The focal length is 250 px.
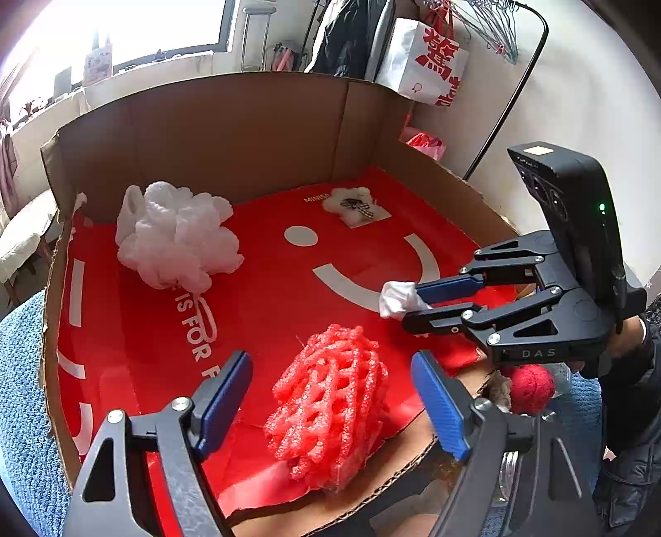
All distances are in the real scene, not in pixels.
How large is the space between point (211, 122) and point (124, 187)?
0.310 feet

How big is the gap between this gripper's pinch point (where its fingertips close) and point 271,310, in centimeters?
6.5

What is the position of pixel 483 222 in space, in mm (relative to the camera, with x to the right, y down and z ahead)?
(159, -67, 225)

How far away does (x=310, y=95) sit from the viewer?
195mm

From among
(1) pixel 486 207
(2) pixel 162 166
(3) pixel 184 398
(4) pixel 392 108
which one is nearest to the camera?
(3) pixel 184 398

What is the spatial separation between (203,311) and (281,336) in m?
0.061

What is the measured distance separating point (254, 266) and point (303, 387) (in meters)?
0.127

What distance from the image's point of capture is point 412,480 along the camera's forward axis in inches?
4.68

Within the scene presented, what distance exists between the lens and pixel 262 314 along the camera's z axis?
0.568ft

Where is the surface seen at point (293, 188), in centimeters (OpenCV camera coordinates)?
(-4.5, -11.5, 27.9)

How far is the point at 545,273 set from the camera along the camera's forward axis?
4.95 inches

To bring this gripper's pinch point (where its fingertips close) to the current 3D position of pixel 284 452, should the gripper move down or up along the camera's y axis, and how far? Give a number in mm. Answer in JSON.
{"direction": "down", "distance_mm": 27}

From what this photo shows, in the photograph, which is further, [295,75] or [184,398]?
[295,75]

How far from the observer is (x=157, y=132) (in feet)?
0.458

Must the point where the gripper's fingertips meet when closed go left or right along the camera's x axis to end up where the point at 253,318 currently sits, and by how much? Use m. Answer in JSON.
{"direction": "left", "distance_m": 0.054}

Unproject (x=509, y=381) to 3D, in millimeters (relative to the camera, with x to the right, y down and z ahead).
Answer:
(121, 64, 134)

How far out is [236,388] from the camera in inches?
3.59

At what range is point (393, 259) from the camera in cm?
23.9

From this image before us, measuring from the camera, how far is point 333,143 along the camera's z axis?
0.259m

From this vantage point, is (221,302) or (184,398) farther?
(221,302)

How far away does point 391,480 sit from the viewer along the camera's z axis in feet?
0.290

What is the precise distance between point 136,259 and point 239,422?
11.5cm

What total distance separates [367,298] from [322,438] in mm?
132

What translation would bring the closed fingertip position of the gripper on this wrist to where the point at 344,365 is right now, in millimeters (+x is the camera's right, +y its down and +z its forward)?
(6, -1, -25)

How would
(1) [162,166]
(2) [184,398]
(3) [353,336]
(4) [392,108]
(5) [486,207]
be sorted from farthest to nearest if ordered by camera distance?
(4) [392,108] → (5) [486,207] → (1) [162,166] → (3) [353,336] → (2) [184,398]

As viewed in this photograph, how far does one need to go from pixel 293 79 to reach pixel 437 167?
7.01 inches
